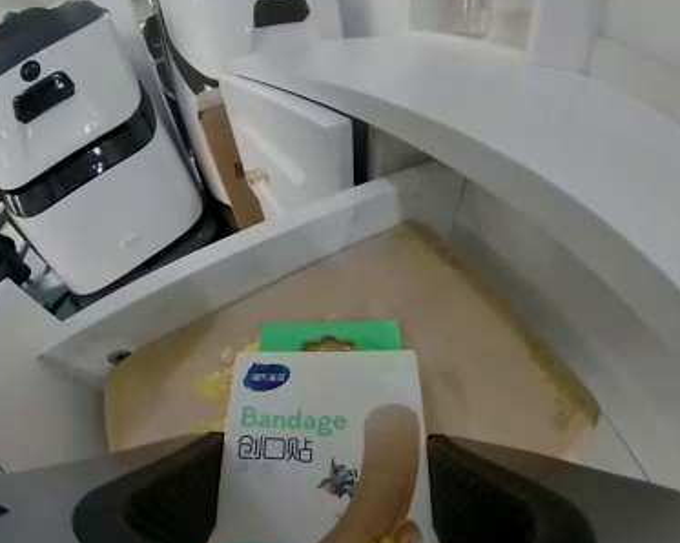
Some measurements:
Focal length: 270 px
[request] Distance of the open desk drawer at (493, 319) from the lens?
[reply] 130 millimeters
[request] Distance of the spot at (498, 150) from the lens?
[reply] 85 millimeters
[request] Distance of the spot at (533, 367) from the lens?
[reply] 113 millimeters
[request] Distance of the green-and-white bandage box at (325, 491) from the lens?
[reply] 65 millimeters
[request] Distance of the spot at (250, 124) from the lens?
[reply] 313 millimeters
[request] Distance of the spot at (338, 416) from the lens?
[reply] 79 millimeters
